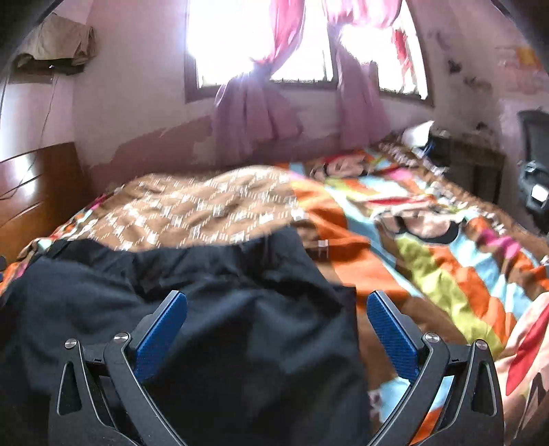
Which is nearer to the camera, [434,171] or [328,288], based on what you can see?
[328,288]

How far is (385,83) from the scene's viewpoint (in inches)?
41.57

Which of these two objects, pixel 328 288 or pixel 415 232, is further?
pixel 415 232

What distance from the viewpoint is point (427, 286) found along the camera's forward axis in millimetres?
262

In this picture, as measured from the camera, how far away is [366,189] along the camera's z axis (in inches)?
27.76

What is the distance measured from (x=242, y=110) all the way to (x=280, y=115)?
0.209 meters

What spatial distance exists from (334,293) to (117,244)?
16.66 inches

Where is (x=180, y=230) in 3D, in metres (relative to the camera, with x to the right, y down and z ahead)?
(-0.200, -0.002, 0.412)

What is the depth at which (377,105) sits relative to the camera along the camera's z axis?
1015 mm

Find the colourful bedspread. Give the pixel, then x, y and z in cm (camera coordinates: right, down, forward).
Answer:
(428, 274), at (26.1, 7.3, 28.6)

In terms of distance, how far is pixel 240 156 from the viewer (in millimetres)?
1039

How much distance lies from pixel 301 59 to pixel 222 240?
1281 millimetres

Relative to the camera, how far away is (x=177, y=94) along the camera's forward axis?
928 mm

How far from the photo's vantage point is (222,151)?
1.050 metres

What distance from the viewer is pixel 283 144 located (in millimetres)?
1098

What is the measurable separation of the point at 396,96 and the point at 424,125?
28.1cm

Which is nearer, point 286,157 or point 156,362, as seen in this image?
point 156,362

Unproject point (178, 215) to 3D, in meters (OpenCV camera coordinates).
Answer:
(-0.226, -0.037, 0.451)
